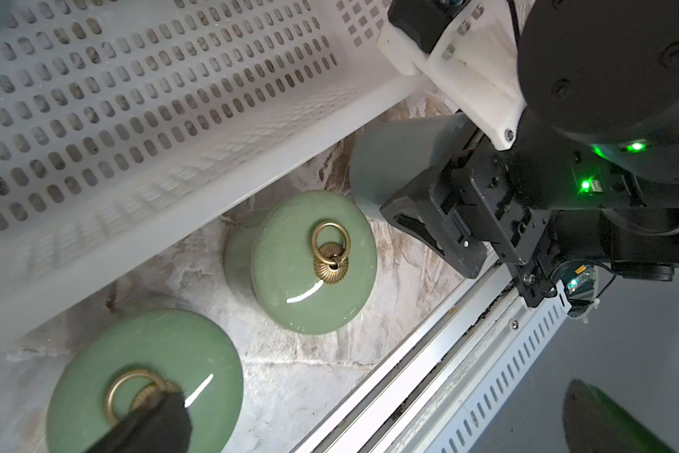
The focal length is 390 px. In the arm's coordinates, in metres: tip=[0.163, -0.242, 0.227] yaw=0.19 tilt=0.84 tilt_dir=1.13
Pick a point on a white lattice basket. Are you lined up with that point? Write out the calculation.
White lattice basket: at (26, 157)
Spot straight below the gripper: (206, 310)
Gap right in the picture ≈ -0.105 m
Gap up in the picture ≈ 0.086 m
Picture right, in the arm's axes = (cos(yaw), sin(yaw)) = (cos(0.19), sin(0.19)) = (0.982, 0.189)
Picture up, in the arm's axes = (-sin(yaw), cos(yaw)) = (-0.189, 0.982)
Move = gap right * picture right + gap up * picture up = -0.105 * (0.982, 0.189) + 0.086 * (-0.189, 0.982) = (-0.119, 0.065) m
Target = tip + move = (0.163, -0.242) + (-0.119, 0.065) = (0.044, -0.177) m
Distance to move = sqrt((-0.119)^2 + 0.065^2) = 0.136 m
Lined up (within 0.02 m)? 0.136 >= 0.02, so no
